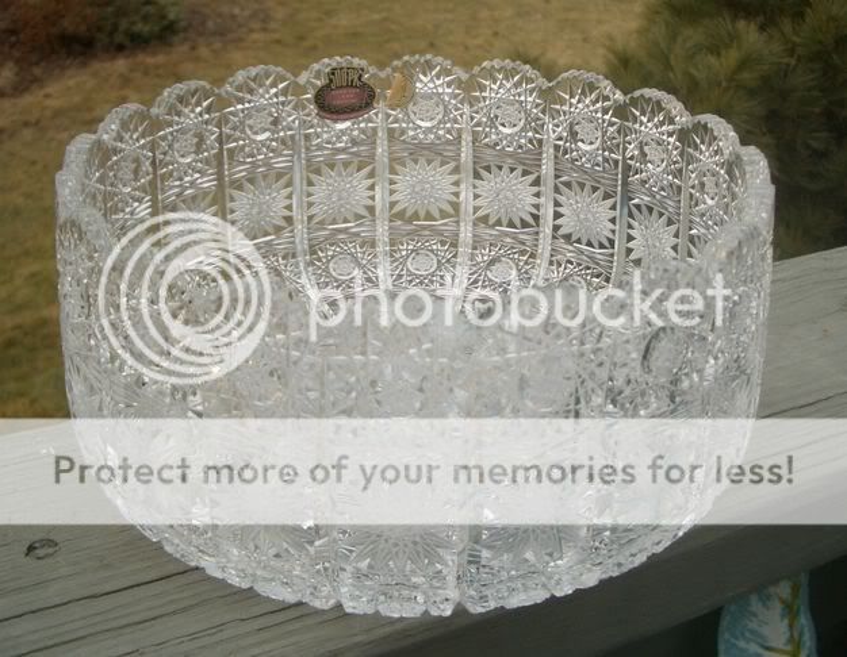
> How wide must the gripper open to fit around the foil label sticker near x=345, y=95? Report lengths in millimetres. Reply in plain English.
The span of the foil label sticker near x=345, y=95 from edge to edge is 18 mm.
